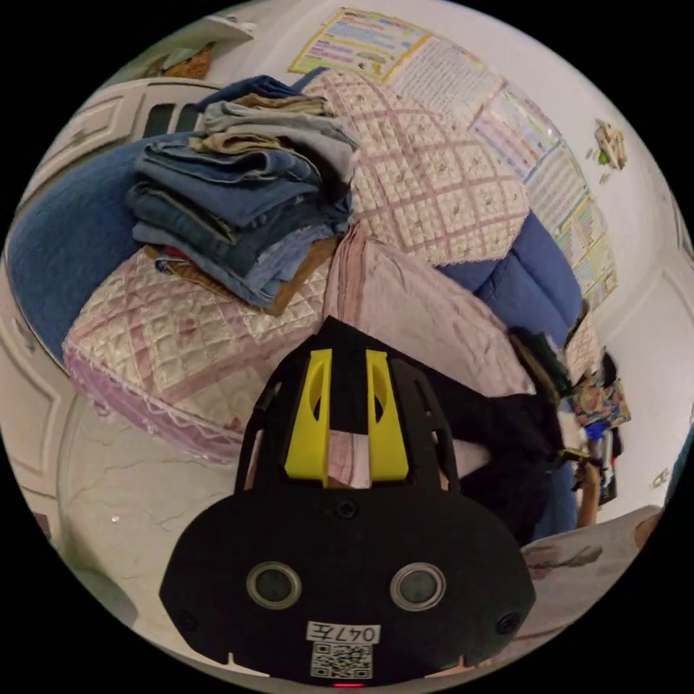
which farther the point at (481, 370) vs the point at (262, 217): The point at (481, 370)
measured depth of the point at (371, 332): 43.0 centimetres
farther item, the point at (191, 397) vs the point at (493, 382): The point at (493, 382)
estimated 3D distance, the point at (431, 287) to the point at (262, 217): 60.9 centimetres
